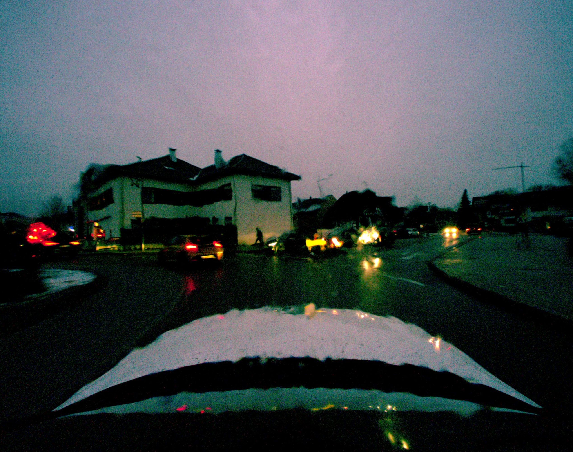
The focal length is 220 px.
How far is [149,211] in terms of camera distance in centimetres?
2311

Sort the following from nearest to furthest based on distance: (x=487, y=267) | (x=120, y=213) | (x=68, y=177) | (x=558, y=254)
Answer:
(x=487, y=267) < (x=558, y=254) < (x=120, y=213) < (x=68, y=177)

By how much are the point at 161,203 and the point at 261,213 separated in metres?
11.0

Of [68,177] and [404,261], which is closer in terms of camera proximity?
[404,261]

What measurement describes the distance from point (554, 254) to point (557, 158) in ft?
23.9

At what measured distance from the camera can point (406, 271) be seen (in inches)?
307

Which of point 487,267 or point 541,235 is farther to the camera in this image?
point 541,235

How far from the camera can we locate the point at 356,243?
1983 cm

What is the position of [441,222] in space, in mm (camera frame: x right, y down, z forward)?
(56418, -1230, 78180)

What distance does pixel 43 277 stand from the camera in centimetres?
498

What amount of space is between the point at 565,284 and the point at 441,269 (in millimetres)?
2747

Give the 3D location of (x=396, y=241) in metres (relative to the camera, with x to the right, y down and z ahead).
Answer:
(9.43, 1.33, 18.48)

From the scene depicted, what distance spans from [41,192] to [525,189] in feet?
201

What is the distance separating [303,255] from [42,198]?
3956 centimetres

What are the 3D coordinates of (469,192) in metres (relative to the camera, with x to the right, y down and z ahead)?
(52.27, -9.35, 61.34)

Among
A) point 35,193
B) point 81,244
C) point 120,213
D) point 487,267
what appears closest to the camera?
point 487,267

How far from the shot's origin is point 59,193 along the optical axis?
31.8 m

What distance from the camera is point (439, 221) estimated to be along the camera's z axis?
78564mm

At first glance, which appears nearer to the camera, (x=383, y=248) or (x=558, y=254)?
(x=558, y=254)

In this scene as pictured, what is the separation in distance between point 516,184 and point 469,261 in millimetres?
25504

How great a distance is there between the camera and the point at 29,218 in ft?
98.0

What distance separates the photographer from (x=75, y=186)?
32862 millimetres

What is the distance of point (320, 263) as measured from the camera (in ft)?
32.6
